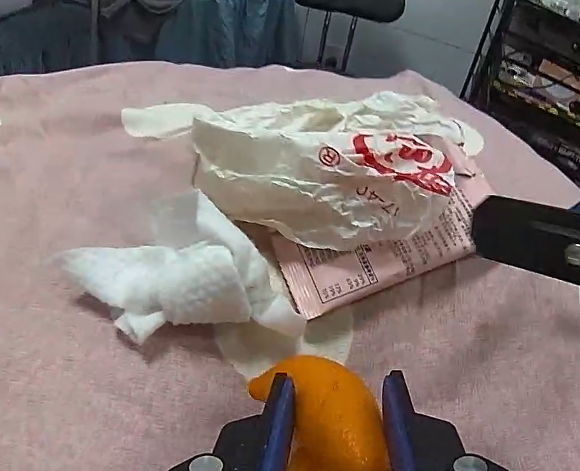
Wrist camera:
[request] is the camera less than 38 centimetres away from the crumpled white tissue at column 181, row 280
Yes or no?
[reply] Yes.
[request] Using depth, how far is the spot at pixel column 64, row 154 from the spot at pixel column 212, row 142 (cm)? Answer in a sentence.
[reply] I get 15.8 centimetres.
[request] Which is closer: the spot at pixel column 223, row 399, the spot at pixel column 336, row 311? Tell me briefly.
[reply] Looks like the spot at pixel column 223, row 399.
